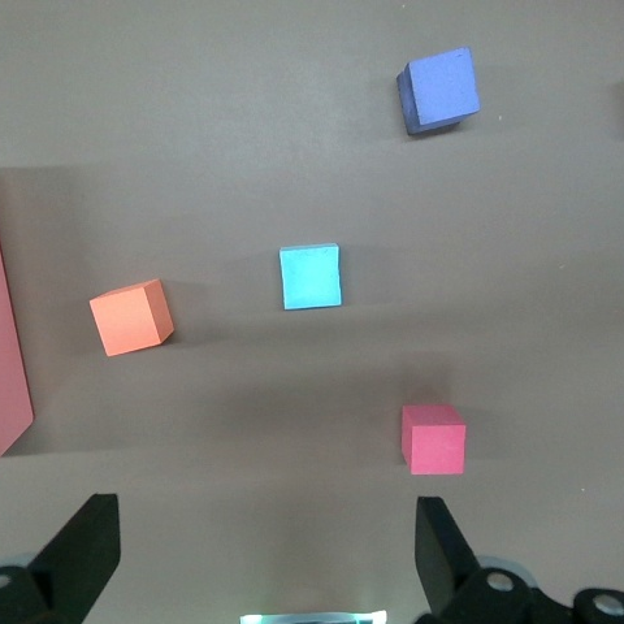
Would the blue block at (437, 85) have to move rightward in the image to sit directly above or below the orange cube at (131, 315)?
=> no
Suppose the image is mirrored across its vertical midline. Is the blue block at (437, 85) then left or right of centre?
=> left
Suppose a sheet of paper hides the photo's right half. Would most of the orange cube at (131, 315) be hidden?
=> no
